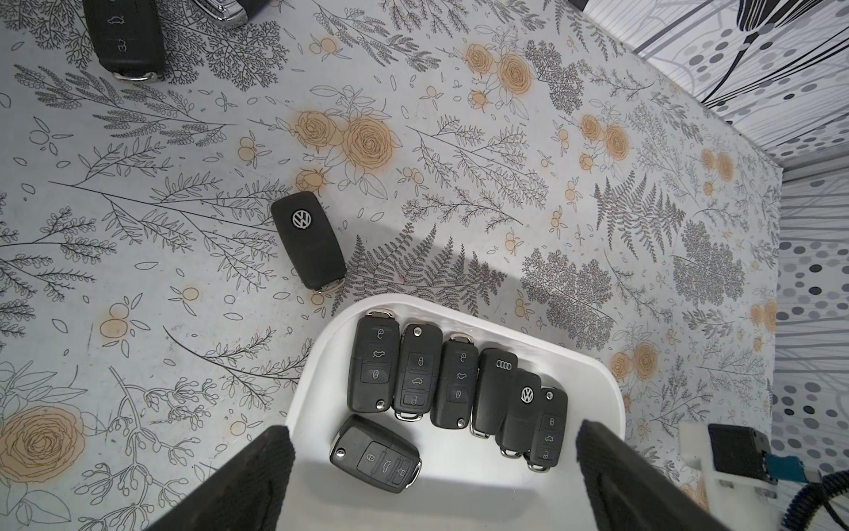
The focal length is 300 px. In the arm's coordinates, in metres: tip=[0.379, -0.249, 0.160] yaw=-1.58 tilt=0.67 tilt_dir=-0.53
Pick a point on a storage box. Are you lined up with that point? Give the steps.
Storage box: pixel (596, 381)
Going straight down, the gripper lands at: (363, 360)
Gap right in the picture ≈ 0.179 m
Gap up in the picture ≈ -0.019 m
Picture right, in the arm's axes = (cos(yaw), sin(yaw)) = (cos(-1.58), sin(-1.58)) = (-0.009, -1.000)
Picture up, in the arm's axes = (-sin(yaw), cos(yaw)) = (1.000, -0.009)
Move = gap right · picture right + gap up · picture up = 0.179 · (-0.009, -1.000) + (-0.019) · (1.000, -0.009) = (-0.021, -0.179) m
Target = tip + move = (0.379, -0.249) + (-0.021, -0.179) = (0.358, -0.428) m
Distance to move = √((-0.021)² + (-0.179)²) = 0.180 m
Lined up (within 0.02 m)? 0.180 ≥ 0.02, so no
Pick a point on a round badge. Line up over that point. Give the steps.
Round badge: pixel (302, 219)
Going straight down, the gripper lands at: (363, 360)
Gap right in the picture ≈ -0.044 m
Gap up in the picture ≈ 0.095 m
Picture right, in the arm's axes = (cos(yaw), sin(yaw)) = (cos(-1.58), sin(-1.58)) = (-0.009, -1.000)
Picture up, in the arm's axes = (-sin(yaw), cos(yaw)) = (1.000, -0.009)
Move = gap right · picture right + gap up · picture up = -0.044 · (-0.009, -1.000) + 0.095 · (1.000, -0.009) = (0.095, 0.043) m
Target = tip + move = (0.379, -0.249) + (0.095, 0.043) = (0.474, -0.206) m
Distance to move = √(0.095² + 0.043²) = 0.104 m
Lined up to begin with (within 0.02 m)? 0.104 ≥ 0.02, so no
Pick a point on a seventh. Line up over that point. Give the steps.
Seventh: pixel (373, 455)
Going straight down, the gripper lands at: (363, 360)
Gap right in the picture ≈ 0.010 m
Gap up in the picture ≈ -0.063 m
Picture right, in the arm's axes = (cos(yaw), sin(yaw)) = (cos(-1.58), sin(-1.58)) = (-0.009, -1.000)
Picture up, in the arm's axes = (-sin(yaw), cos(yaw)) = (1.000, -0.009)
Move = gap right · picture right + gap up · picture up = 0.010 · (-0.009, -1.000) + (-0.063) · (1.000, -0.009) = (-0.063, -0.009) m
Target = tip + move = (0.379, -0.249) + (-0.063, -0.009) = (0.316, -0.258) m
Distance to move = √((-0.063)² + (-0.009)²) = 0.064 m
Lined up to begin with (within 0.02 m)? 0.064 ≥ 0.02, so no
